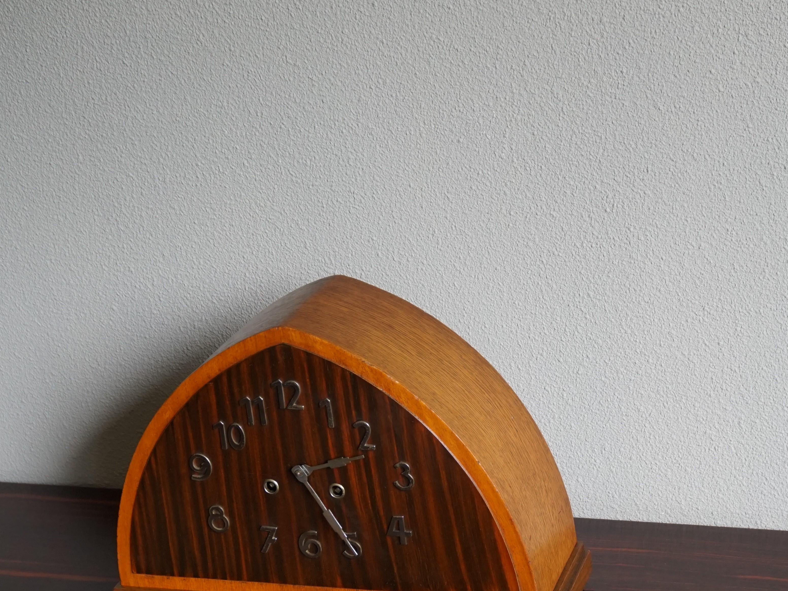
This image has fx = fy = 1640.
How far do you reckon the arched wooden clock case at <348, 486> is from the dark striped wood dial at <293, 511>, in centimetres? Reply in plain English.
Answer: The Euclidean distance from the arched wooden clock case at <348, 486> to the dark striped wood dial at <293, 511> measures 5.7 cm.
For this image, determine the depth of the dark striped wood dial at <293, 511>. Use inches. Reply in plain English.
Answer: The camera is separated from the dark striped wood dial at <293, 511> by 51.8 in.
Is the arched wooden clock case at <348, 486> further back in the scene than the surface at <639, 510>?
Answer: Nope.
